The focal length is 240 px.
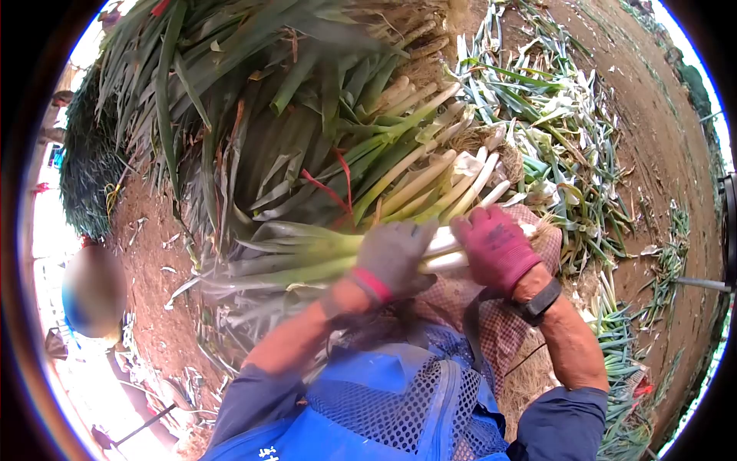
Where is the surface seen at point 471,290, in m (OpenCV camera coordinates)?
(0.177, 0.113, 0.444)

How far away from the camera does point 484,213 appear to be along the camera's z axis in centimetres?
31.3

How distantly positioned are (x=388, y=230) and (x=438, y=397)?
22.6cm

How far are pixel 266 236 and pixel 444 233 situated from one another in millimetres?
340

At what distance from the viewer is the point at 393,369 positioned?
0.253 meters

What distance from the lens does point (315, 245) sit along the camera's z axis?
39.3 centimetres

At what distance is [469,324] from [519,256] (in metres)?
0.174

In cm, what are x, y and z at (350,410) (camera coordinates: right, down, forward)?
(-3.6, 18.8, 19.6)

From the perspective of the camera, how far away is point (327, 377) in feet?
0.881

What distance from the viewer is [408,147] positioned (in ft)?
1.737

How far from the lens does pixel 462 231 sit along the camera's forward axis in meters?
0.300

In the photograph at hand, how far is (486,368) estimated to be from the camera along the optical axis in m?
0.350

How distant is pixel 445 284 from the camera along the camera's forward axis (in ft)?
1.405

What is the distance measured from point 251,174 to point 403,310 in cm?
40.7

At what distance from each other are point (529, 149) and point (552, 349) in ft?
2.101

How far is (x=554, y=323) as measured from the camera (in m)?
0.221

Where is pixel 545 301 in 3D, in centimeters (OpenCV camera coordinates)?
(19.7, 8.3, 22.9)
